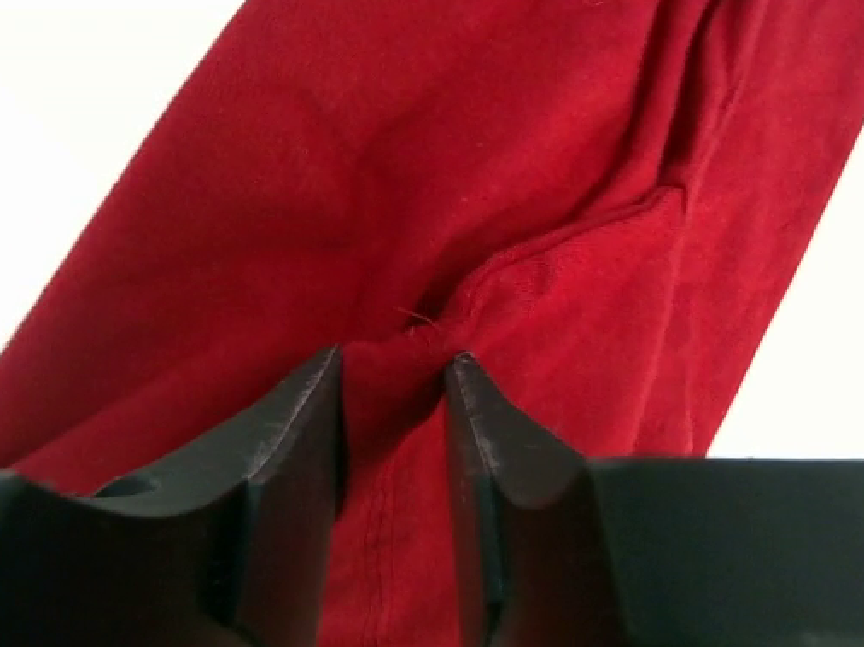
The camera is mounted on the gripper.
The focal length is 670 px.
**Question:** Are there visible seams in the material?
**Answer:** Yes, lines of stitching can be seen in it.

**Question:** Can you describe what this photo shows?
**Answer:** A red piece of fabric with folds and stitched seams lies across a plain white surface. Two dark gripper fingers reach in from the bottom of the view, with a raised fold of the fabric between their tips.

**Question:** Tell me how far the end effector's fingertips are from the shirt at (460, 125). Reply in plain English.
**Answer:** Estimated at 0.066 m.

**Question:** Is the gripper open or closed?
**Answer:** The gripper is partly open, with a gap between its two fingertips.

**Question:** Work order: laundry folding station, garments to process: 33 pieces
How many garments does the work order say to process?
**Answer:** 33 pieces

